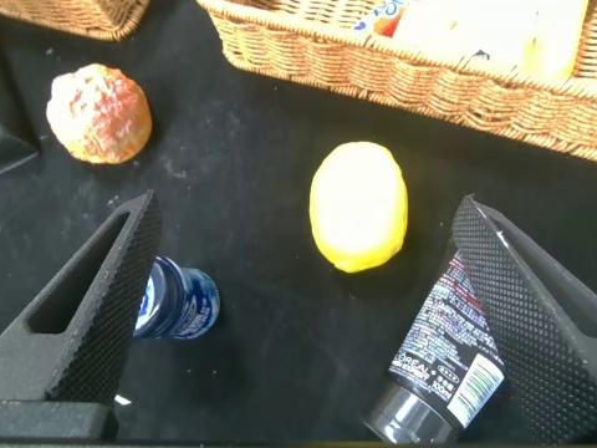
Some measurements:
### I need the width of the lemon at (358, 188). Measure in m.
Around 0.056 m.

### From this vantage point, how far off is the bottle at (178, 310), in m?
Around 0.224 m.

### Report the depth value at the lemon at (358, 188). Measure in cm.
Around 23.2 cm.

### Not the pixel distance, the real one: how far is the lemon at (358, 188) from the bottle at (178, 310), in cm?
Around 12.3 cm.

